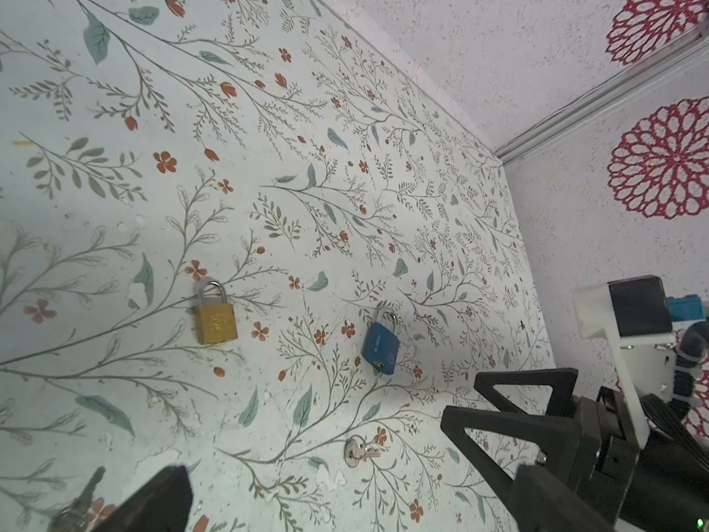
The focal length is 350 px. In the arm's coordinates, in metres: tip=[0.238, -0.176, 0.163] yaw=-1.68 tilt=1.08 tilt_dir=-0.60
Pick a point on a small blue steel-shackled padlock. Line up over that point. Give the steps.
Small blue steel-shackled padlock: at (379, 352)
Spot straight below the gripper: (164, 472)
Gap right in the picture ≈ 0.168 m
Gap up in the picture ≈ 0.091 m
Picture right, in the arm's axes = (cos(yaw), sin(yaw)) = (cos(-1.68), sin(-1.68)) = (-0.109, -0.994)
Picture up, in the arm's axes = (-sin(yaw), cos(yaw)) = (0.994, -0.109)
Move = gap right × picture right + gap up × picture up = 0.168 × (-0.109, -0.994) + 0.091 × (0.994, -0.109) = (0.072, -0.177) m
Target = tip + move = (0.238, -0.176) + (0.072, -0.177) = (0.310, -0.353) m
Length of the move = √(0.072² + (-0.177)²) = 0.191 m
Lined up already (within 0.02 m)? 0.191 ≥ 0.02, so no
